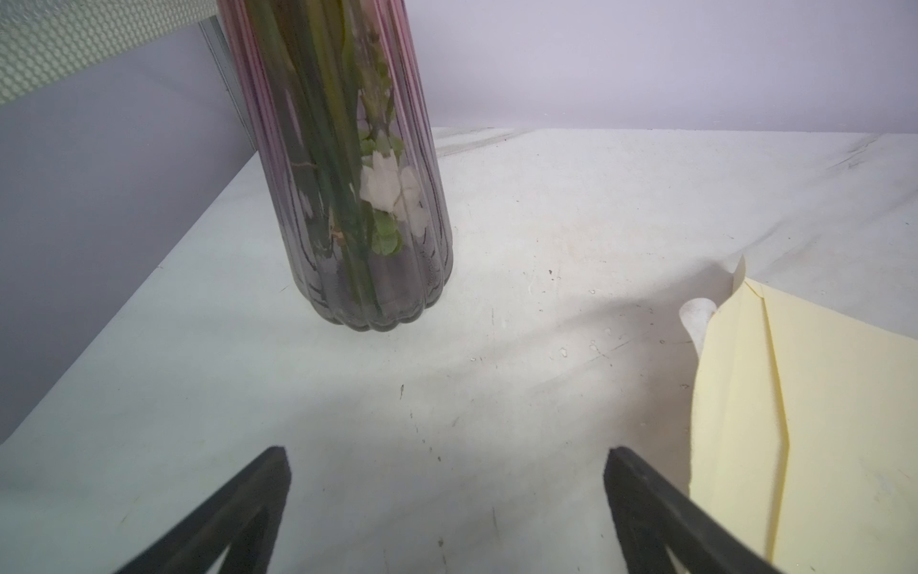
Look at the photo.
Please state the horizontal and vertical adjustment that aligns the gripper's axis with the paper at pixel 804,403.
It's 7.2 in right and 1.5 in down.
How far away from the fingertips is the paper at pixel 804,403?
It's 7.8 in.
